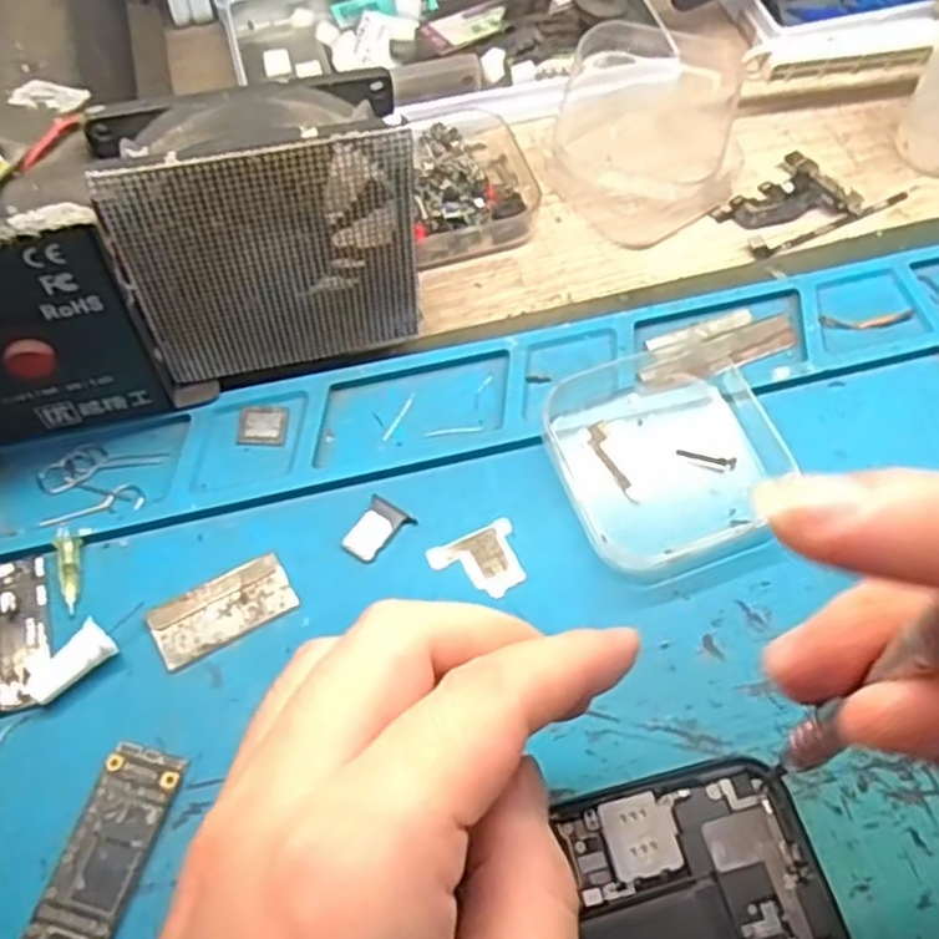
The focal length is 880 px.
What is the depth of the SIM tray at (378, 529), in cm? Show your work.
Edge pixels: (396, 505), (358, 560)
Physical size ~ 1.9 cm
Size in the image = sqrt((396 - 358)**2 + (560 - 505)**2) = 67 px
Depth = focal length * physical size / size in the image = 880 * 1.9 / 67 = 25.0 cm
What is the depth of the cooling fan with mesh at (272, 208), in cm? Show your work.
Edge pixels: (93, 211), (413, 167)
Physical size ~ 9.3 cm
Size in the image = sqrt((413 - 93)**2 + (211 - 167)**2) = 323 px
Depth = focal length * physical size / size in the image = 880 * 9.3 / 323 = 25.3 cm
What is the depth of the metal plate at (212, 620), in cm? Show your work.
Edge pixels: (155, 644), (288, 576)
Physical size ~ 4.1 cm
Size in the image = sqrt((288 - 155)**2 + (644 - 576)**2) = 149 px
Depth = focal length * physical size / size in the image = 880 * 4.1 / 149 = 24.2 cm
